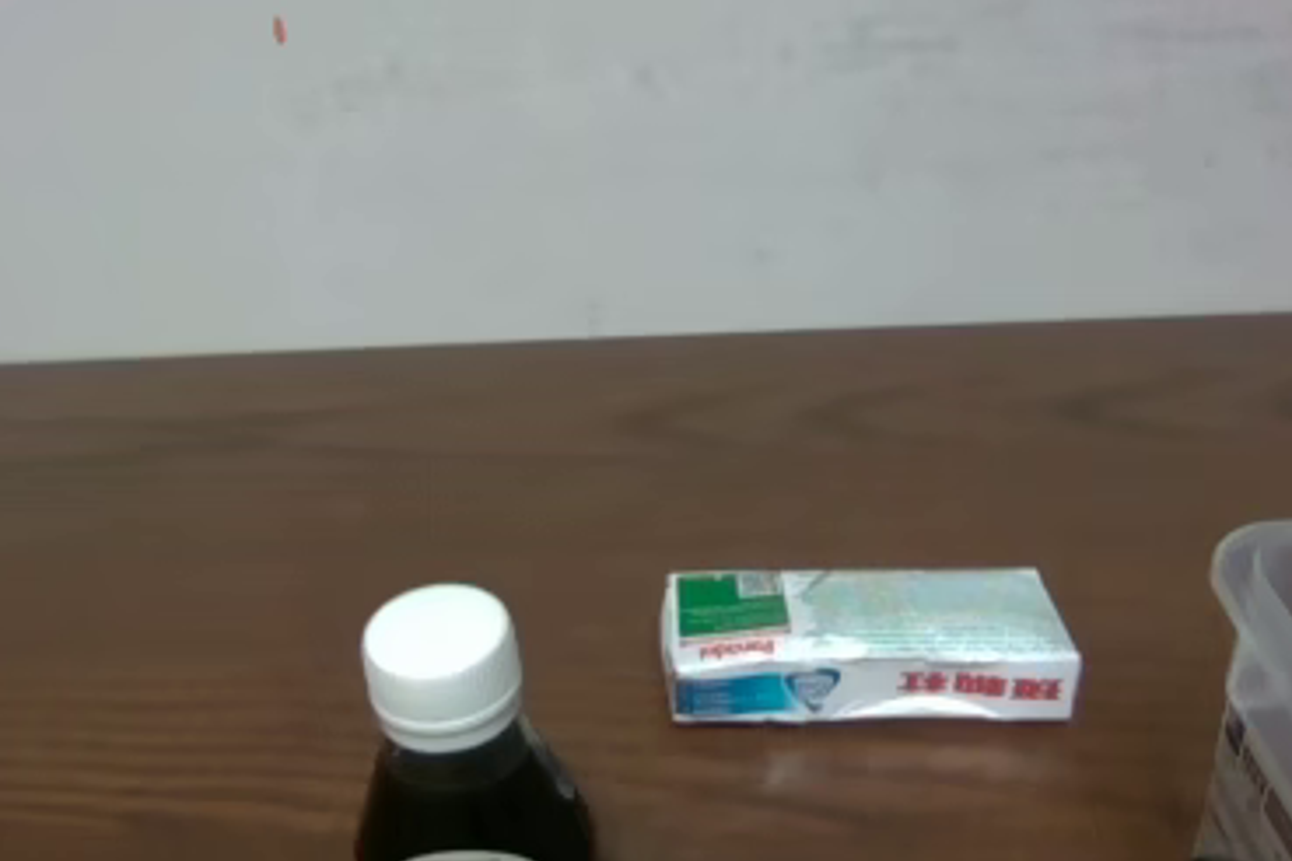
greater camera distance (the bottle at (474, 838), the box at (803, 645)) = The box
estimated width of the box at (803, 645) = 0.046 m
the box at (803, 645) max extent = 0.119 m
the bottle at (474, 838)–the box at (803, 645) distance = 0.136 m
